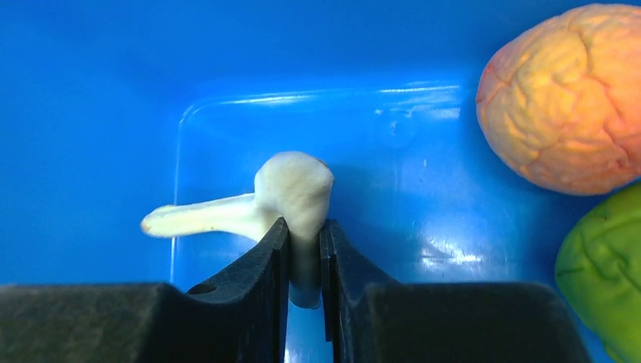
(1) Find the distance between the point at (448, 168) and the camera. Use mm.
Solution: 154
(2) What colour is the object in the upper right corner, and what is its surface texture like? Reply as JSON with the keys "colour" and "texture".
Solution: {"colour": "orange", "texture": "wrinkled, with raised, vein-like ridges"}
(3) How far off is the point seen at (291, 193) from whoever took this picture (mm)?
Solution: 128
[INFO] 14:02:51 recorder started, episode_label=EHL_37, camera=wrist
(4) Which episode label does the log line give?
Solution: The episode label is EHL_37.
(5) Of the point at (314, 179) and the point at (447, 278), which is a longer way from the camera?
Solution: point at (447, 278)
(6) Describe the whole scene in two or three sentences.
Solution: Two black gripper fingers reach up from the bottom edge and close around a whitish object with a rounded top and a part sticking out to the left. The background is a bright blue, glossy surface with light reflecting off it. On the right side, a roundish orange object and a green object are partly cut off by the edge of the photo.
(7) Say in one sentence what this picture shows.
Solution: A black gripper has its fingers around a pale, stalk-like object over a shiny blue surface, with an orange and a green object at the right.
